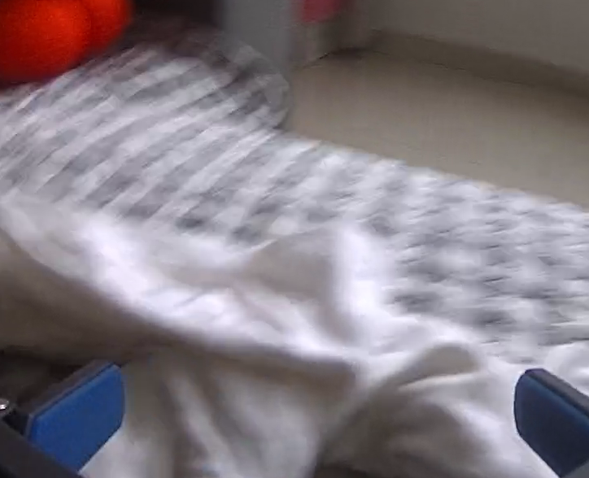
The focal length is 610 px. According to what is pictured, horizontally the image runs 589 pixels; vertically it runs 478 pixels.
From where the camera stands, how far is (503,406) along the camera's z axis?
18.9 cm

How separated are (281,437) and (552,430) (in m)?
0.10

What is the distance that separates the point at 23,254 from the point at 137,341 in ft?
0.19

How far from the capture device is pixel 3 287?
217mm

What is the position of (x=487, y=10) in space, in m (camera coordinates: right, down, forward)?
(0.661, -0.788, 1.903)

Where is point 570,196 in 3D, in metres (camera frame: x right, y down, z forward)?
(0.627, -0.095, 1.275)

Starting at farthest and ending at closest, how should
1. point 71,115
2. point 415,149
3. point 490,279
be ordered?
1. point 415,149
2. point 71,115
3. point 490,279

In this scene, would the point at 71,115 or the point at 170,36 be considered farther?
the point at 170,36

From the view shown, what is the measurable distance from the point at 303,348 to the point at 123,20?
1.856 feet

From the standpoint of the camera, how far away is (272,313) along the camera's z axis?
0.726 feet

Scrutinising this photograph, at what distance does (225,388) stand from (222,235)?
15.5cm

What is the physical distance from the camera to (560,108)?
174.4 cm

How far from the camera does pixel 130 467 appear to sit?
0.19 m

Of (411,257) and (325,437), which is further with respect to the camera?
(411,257)

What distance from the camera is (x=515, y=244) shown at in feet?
1.13

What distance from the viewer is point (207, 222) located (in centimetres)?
35.8

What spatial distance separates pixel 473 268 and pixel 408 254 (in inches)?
1.46

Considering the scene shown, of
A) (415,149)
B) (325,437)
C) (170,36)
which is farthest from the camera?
(415,149)

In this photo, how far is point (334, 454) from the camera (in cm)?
20.1

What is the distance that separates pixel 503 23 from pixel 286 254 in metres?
1.95

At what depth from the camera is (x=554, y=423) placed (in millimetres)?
108

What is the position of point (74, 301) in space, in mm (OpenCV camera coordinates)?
(-81, 23, 211)

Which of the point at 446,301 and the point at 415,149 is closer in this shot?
the point at 446,301
